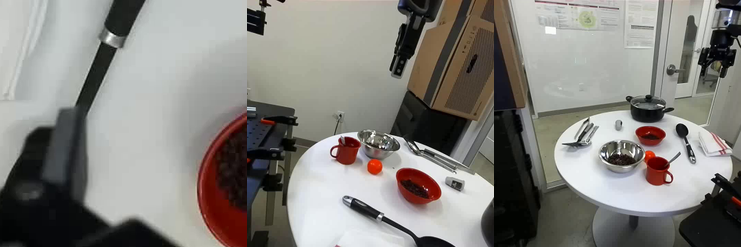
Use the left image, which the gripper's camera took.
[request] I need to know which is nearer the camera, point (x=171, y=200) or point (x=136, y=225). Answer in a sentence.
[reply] Comparing point (x=171, y=200) and point (x=136, y=225), the smaller distance from the camera belongs to point (x=136, y=225).
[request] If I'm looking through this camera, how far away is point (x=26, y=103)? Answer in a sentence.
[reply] From where the picture was taken, point (x=26, y=103) is about 56.9 cm away.
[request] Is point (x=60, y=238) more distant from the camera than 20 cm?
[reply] no
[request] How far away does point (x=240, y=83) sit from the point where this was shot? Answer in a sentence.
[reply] Point (x=240, y=83) lies at roughly 56.6 cm from the camera.
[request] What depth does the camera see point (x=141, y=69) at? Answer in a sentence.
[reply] The camera sees point (x=141, y=69) at a depth of 55.9 cm.
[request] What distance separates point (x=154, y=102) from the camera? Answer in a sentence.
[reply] Point (x=154, y=102) has a depth from the camera of 57.2 cm.
